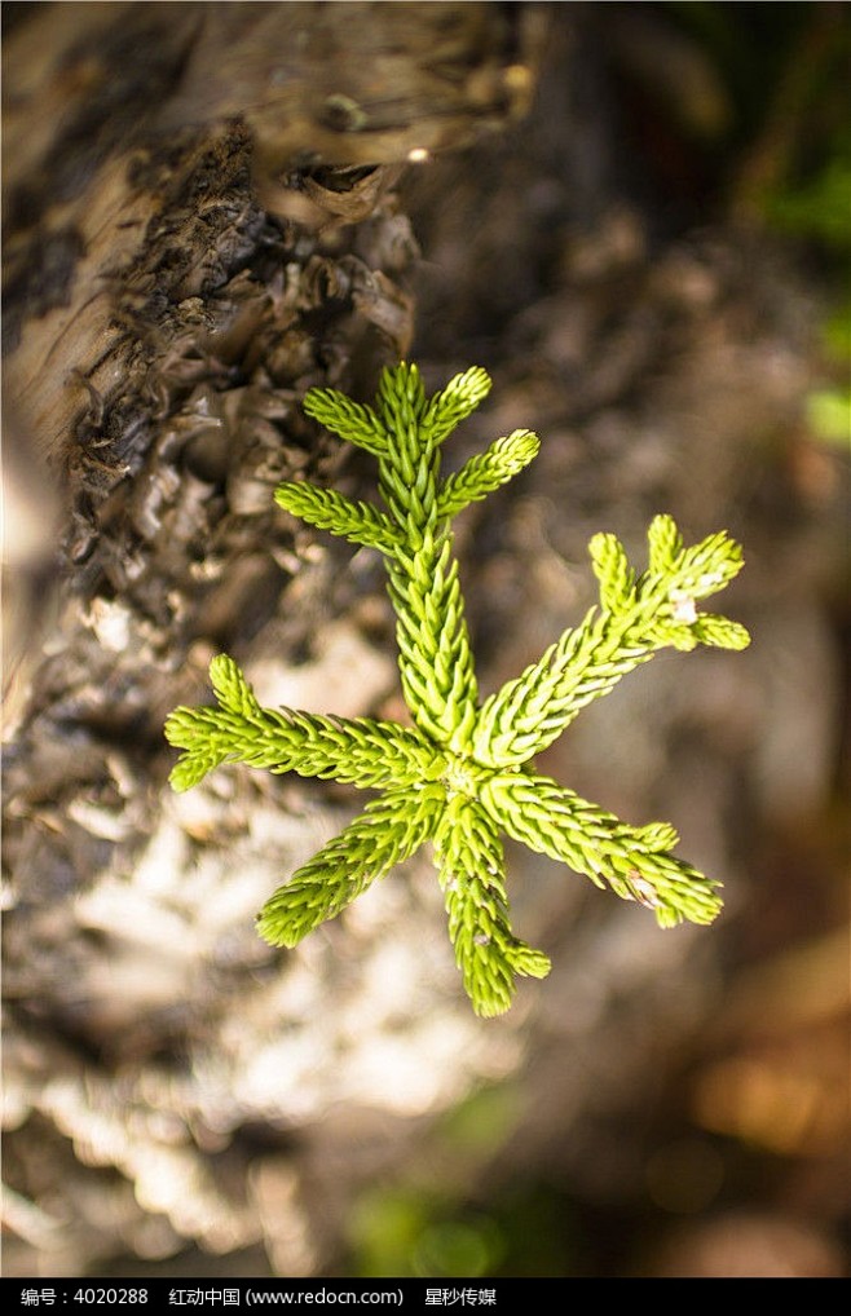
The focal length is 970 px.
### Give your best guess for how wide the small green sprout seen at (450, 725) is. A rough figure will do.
Approximately 10 cm

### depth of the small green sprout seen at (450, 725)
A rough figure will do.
Approximately 17 cm

